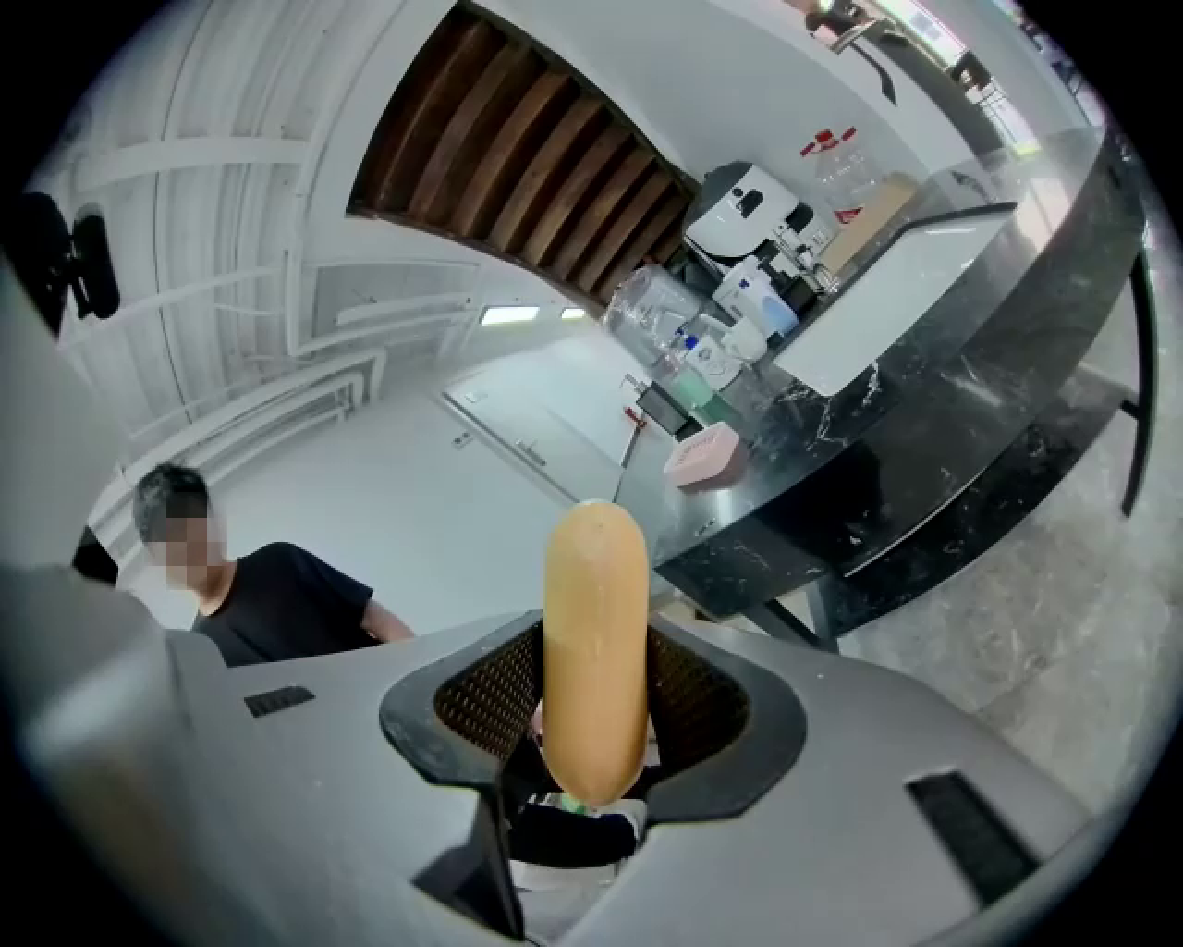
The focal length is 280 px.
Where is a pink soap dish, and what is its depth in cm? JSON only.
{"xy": [705, 455], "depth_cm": 38.1}
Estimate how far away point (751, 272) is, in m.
0.45
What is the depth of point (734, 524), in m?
0.28
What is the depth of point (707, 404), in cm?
61.7
